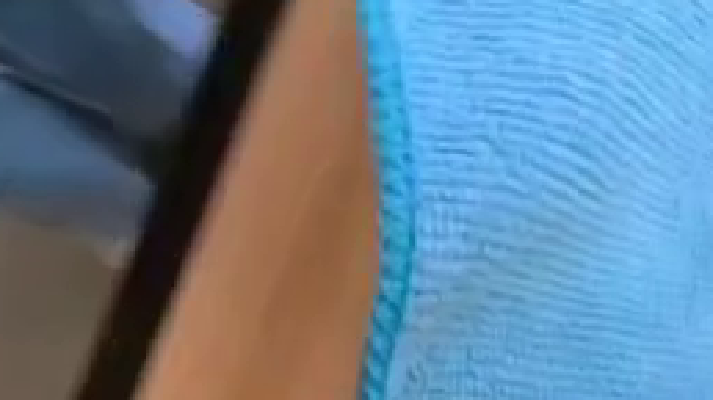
The z-distance from the camera to pixel <122, 291> is 27 centimeters.
Looking through the camera, pixel <272, 282> is about 25 centimeters away.
The distance from the camera to pixel <214, 321> comes out to 26 centimeters.
